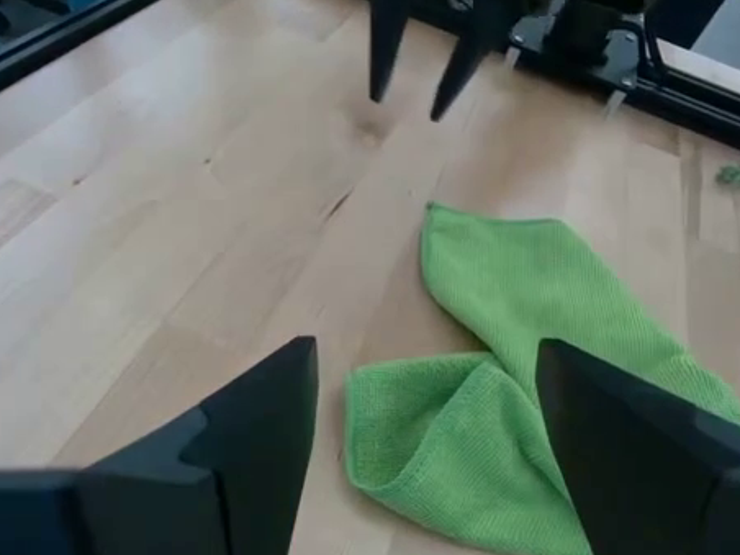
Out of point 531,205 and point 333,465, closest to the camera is point 333,465.
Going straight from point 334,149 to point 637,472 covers 333 mm.
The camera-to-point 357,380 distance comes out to 255 mm.
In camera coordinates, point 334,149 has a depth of 378 mm.
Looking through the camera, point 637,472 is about 73 mm away.
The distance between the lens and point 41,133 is 330 mm.
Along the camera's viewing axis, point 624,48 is 515 mm out.
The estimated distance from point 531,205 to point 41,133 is 324 mm.
